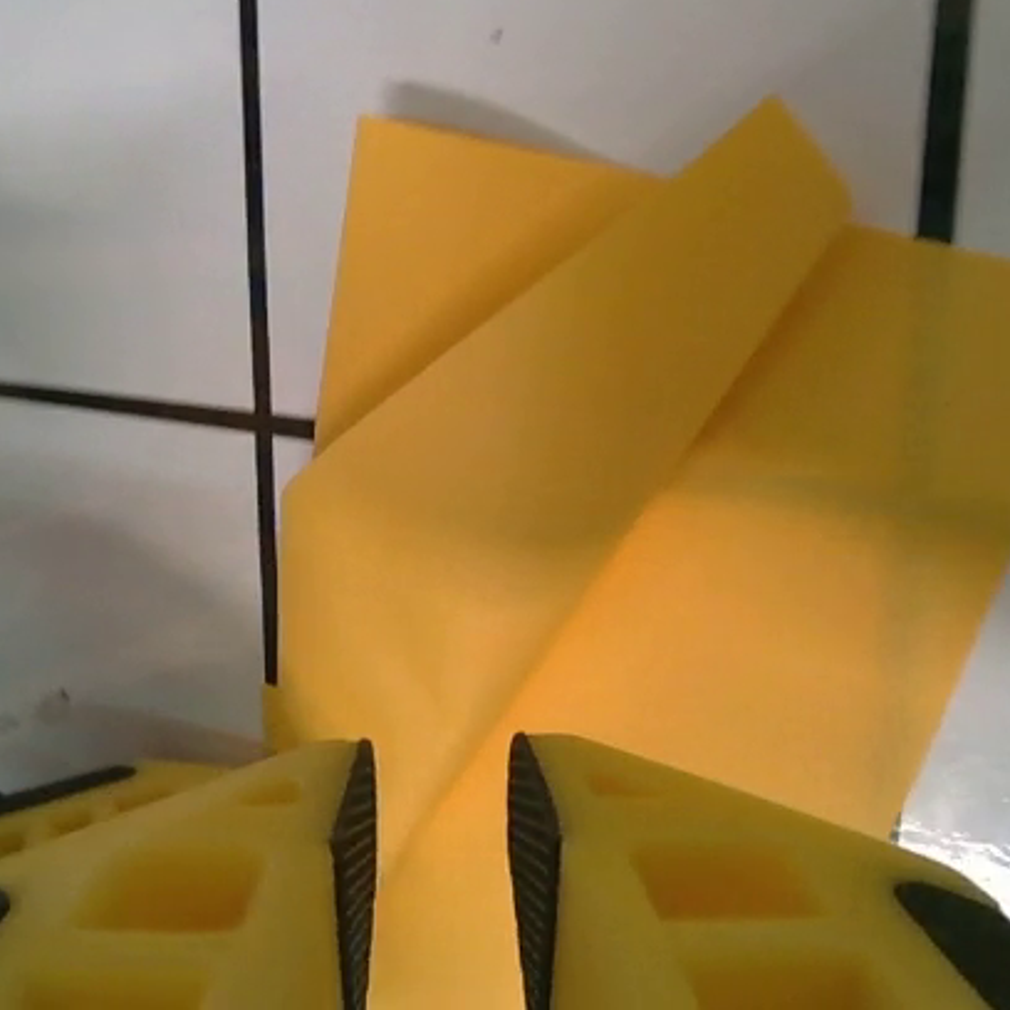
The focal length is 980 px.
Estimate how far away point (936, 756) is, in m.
0.12
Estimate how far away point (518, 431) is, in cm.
13.6
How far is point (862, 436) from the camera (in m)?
0.11
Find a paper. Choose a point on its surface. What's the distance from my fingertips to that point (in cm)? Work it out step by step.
Where the fingertips would meet: pixel (446, 787), depth ~ 9.3 cm
Paper: pixel (669, 483), depth ~ 12.8 cm
Forward = object depth - fingertip depth = 12.8 - 9.3 = 3.5 cm
Right of the fingertips ~ 3.0 cm
Down from the fingertips ~ -2.7 cm
Total distance = sqrt(forward**2 + right**2 + down**2) = sqrt(3.5**2 + 3.0**2 + (-2.7)**2) = 5.3 cm
